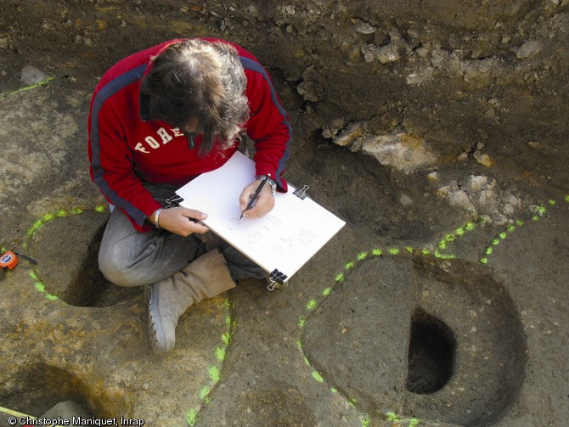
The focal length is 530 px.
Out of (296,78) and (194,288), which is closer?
(194,288)

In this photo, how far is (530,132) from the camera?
2.84 m

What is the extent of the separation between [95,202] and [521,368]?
2.31 m

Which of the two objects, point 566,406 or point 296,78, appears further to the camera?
point 296,78

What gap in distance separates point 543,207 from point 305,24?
1626mm

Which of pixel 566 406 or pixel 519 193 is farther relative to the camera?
pixel 519 193

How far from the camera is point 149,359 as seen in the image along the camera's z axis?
237 cm

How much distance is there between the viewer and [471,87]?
2.80 meters

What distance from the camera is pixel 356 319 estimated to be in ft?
8.41

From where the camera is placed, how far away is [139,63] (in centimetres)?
208

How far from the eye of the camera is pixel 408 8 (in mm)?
2682

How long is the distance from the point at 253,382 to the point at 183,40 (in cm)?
145

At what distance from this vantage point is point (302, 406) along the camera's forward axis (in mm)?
2273

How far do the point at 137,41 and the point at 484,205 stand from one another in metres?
2.26

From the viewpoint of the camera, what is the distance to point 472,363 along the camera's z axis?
253 cm

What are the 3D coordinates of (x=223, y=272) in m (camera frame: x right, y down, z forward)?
(-0.29, 0.28, 2.51)

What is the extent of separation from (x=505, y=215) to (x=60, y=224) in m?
2.38

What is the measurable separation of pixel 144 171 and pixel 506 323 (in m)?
1.90

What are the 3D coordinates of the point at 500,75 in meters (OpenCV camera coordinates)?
(1.11, -0.71, 2.73)

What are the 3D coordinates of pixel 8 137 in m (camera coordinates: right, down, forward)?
(-1.59, -0.44, 3.05)

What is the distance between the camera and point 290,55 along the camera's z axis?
9.93 feet
